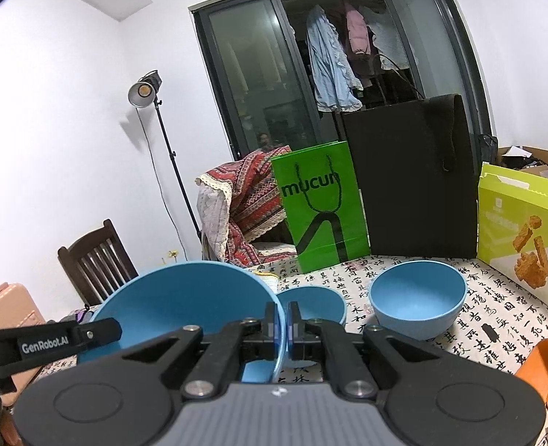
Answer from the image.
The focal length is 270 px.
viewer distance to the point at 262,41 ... 72.5 inches
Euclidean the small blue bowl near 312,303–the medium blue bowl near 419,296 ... 7.3 inches
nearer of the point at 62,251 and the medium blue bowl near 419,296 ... the medium blue bowl near 419,296
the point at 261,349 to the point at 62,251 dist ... 45.4 inches
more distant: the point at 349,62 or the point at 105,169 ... the point at 349,62
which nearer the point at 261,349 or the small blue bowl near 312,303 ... the point at 261,349
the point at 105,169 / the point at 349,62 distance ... 95.7 inches
